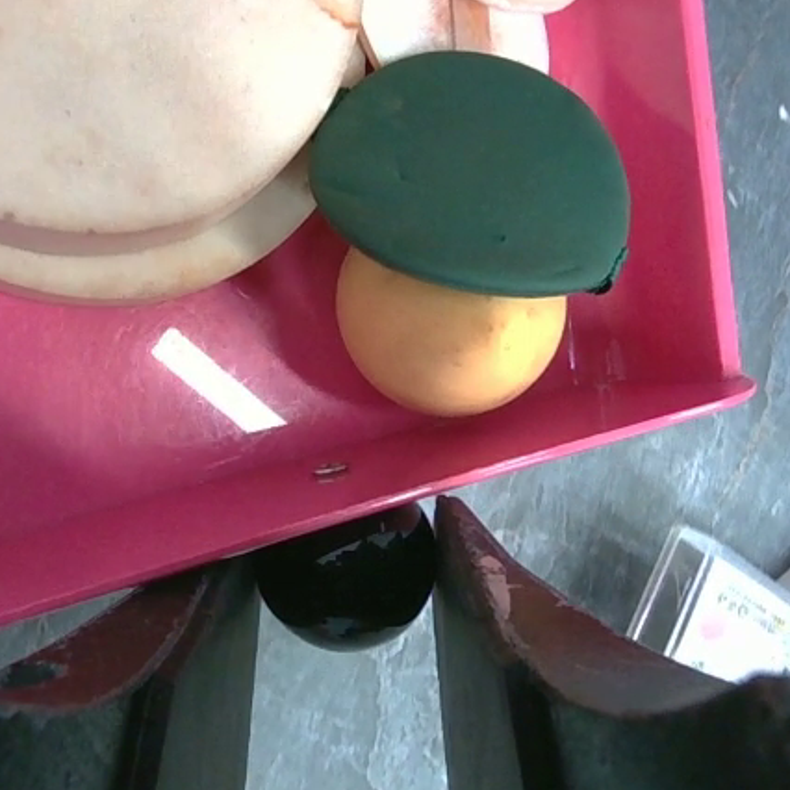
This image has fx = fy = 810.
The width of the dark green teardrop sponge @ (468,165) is 5 centimeters.
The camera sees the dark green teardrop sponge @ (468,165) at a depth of 12 centimeters.
